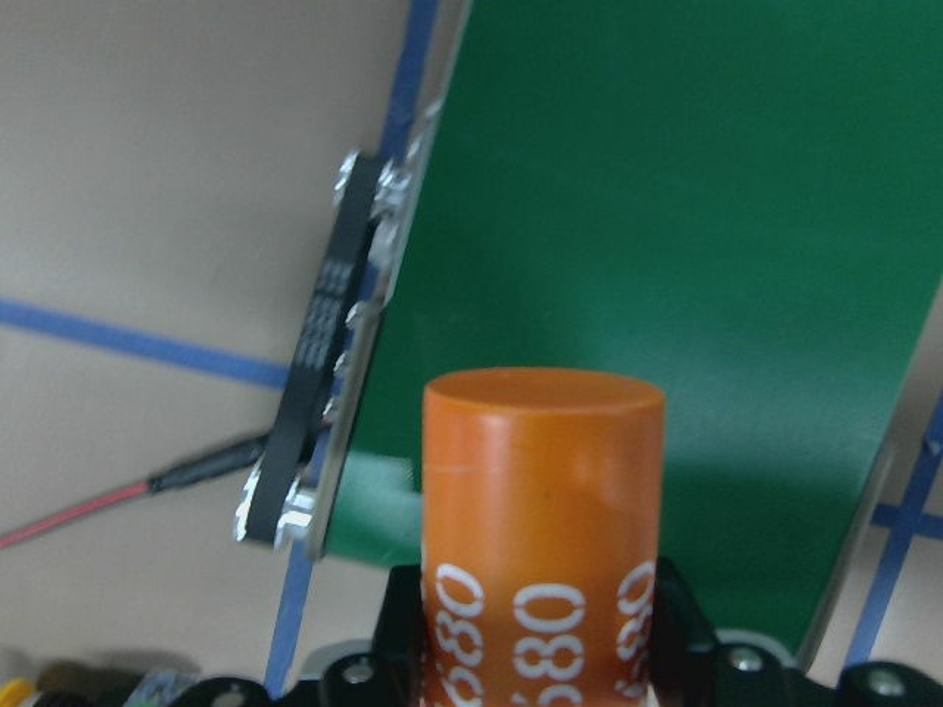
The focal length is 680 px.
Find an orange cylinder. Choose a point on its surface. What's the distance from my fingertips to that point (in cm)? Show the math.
Where the fingertips would meet: at (528, 601), depth ≈ 16.0 cm
Orange cylinder: at (541, 457), depth ≈ 11.2 cm
Ahead = object depth − fingertip depth = 11.2 − 16.0 = -4.8 cm
Right of the fingertips ≈ -0.2 cm
Down from the fingertips ≈ -4.1 cm
Total distance = √(ahead² + right² + down²) = √((-4.8)² + (-0.2)² + (-4.1)²) = 6.3 cm
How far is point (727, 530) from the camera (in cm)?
20.2
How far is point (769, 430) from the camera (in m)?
0.198
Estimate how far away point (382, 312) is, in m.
0.193
